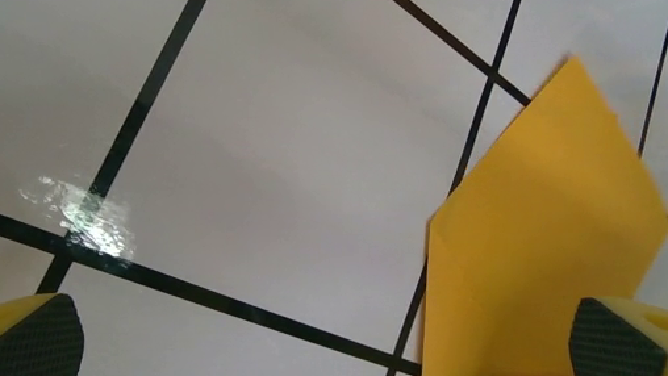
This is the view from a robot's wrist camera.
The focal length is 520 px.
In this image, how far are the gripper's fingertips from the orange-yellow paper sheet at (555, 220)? Close to 13.7 cm.
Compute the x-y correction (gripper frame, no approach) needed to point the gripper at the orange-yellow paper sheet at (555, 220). It's 8.9 cm right and 4.6 cm down in the gripper's frame.
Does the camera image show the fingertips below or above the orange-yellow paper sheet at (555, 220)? In the camera image, the fingertips are below the orange-yellow paper sheet at (555, 220).
